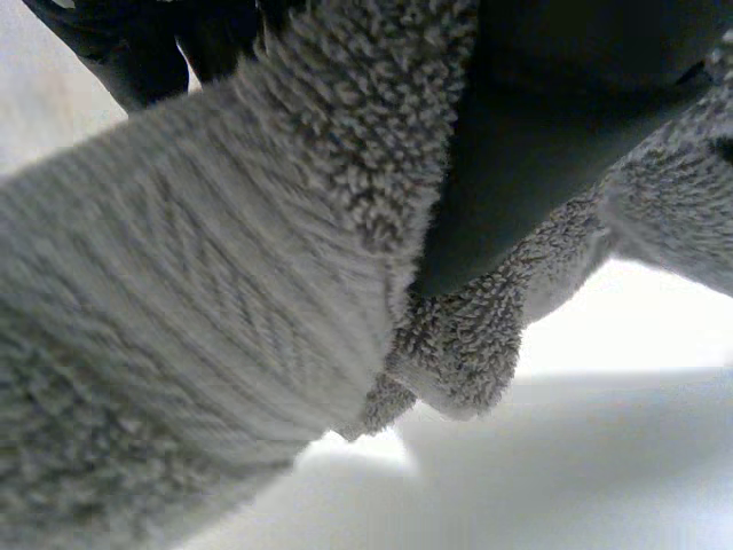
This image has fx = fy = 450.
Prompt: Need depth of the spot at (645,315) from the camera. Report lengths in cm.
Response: 52.8 centimetres.

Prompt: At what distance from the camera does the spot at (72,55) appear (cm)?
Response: 48.8 centimetres.

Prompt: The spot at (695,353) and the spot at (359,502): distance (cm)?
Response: 38.3 centimetres.

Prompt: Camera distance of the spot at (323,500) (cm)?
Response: 36.7 centimetres.

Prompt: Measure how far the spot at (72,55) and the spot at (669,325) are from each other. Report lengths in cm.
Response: 73.0 centimetres.

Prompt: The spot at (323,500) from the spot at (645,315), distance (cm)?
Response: 42.2 centimetres.

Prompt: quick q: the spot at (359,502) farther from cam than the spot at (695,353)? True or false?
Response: False.

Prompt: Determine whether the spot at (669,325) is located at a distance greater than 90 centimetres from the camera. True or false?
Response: False.

